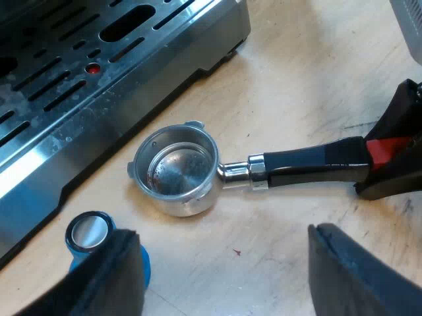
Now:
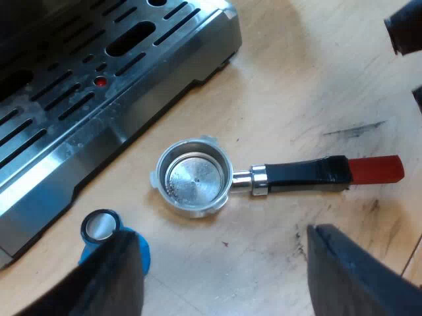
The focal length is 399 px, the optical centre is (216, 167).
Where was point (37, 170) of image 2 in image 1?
[18, 167]
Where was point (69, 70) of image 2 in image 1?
[58, 56]
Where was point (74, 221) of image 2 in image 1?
[62, 229]
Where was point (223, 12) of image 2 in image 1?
out of view
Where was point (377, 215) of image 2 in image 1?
[411, 217]
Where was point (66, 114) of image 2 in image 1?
[53, 104]
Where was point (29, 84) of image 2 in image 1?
[12, 73]
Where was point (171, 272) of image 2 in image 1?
[175, 287]
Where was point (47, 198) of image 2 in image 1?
[29, 201]
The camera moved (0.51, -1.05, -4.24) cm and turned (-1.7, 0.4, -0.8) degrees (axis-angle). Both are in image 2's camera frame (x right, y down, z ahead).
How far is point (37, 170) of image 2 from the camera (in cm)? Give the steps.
Match in image 1: (18, 167)
Lens distortion: small
Without the rotation = (18, 167) rotated by (1.7, -0.4, 0.8) degrees = (15, 152)
Disparity in x = 15 - 37 = -22 px
Pixels from centre = 15 - 216 = -201 px
Depth = (focal length * move right - pixels from centre * move ahead) / disparity = (399 * 0.51 - (-201) * (-4.24)) / (-22) = (203.49 - 852.24) / (-22) = -648.75 / (-22) = 29.5 cm
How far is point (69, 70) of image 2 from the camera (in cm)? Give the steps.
Match in image 1: (58, 56)
Lens distortion: small
Without the rotation = (58, 56) rotated by (1.7, -0.4, 0.8) degrees = (55, 41)
Disparity in y = 41 - 70 = -29 px
Pixels from centre = 41 - 167 = -126 px
Depth = (focal length * move down - pixels from centre * move ahead) / disparity = (399 * (-1.05) - (-126) * (-4.24)) / (-29) = (-418.95 - 534.24) / (-29) = -953.19 / (-29) = 32.9 cm
